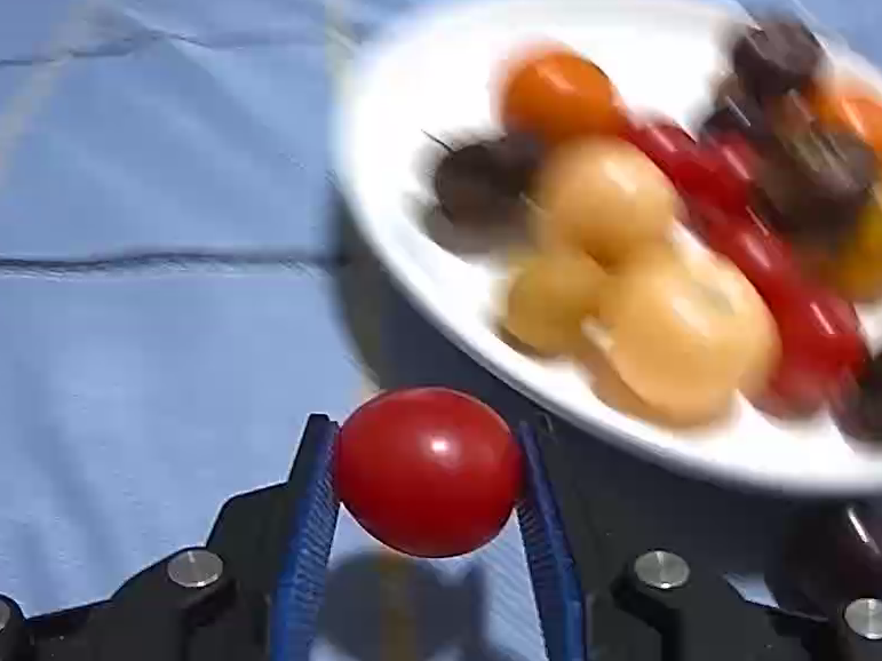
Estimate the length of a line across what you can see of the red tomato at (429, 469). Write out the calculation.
Physical span ≈ 2.8 cm
Edges: (429, 388), (429, 558)
Apparent span = 558 - 388 = 170 px
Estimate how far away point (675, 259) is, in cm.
16.1
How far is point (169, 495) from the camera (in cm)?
15.8
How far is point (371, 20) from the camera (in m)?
0.353
